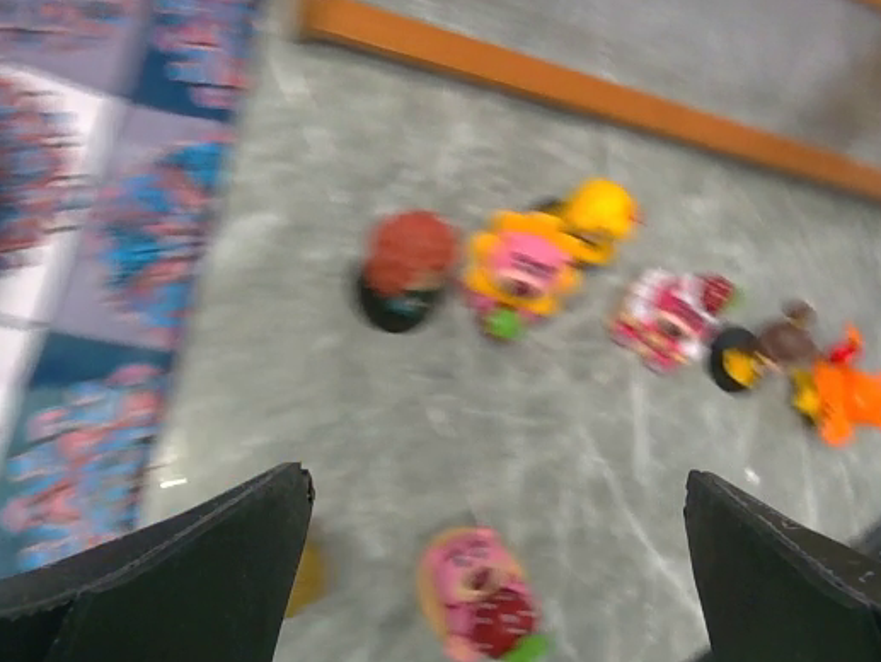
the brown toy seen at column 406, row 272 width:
4.0 cm.
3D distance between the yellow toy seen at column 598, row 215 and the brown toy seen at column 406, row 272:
10.5 cm.
